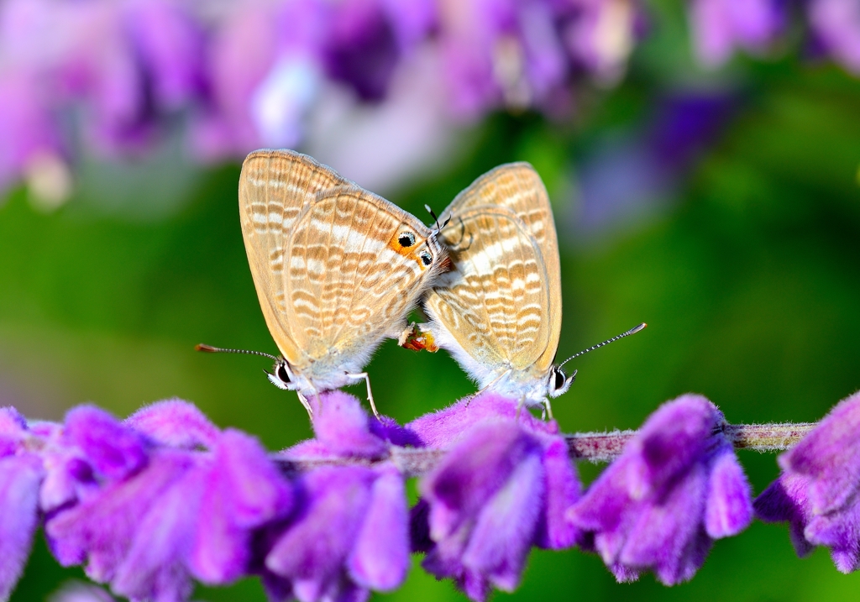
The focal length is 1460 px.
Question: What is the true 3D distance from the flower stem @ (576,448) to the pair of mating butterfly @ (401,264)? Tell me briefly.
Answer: About 3 cm.

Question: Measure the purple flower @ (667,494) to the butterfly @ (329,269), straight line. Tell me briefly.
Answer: Close to 4 cm.

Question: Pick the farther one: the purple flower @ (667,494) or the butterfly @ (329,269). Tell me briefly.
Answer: Probably the butterfly.

